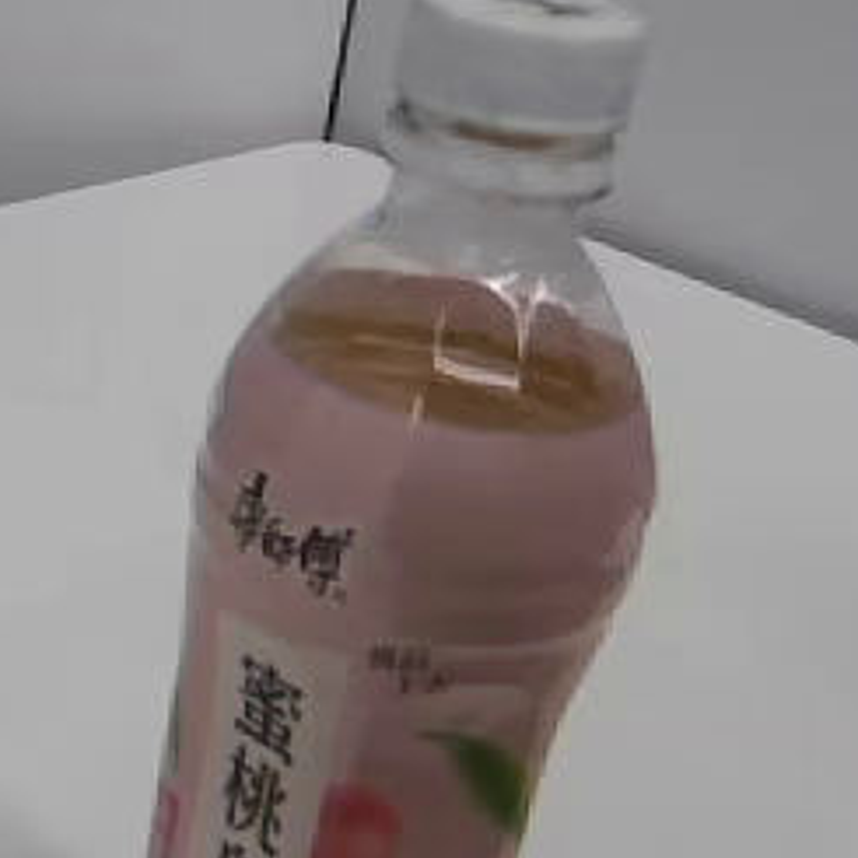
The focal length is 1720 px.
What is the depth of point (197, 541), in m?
0.24
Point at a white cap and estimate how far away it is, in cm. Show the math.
Position in the image: (516, 57)
Opposite edges: (405, 37), (636, 76)
Apparent size = sqrt((636 - 405)**2 + (76 - 37)**2) = 234 px
Real size ~ 2.8 cm
Distance = focal length * real size / apparent size = 1720 * 2.8 / 234 = 20.6 cm
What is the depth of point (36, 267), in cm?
66.1
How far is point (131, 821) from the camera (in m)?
0.38
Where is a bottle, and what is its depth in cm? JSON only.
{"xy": [425, 478], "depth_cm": 21.3}
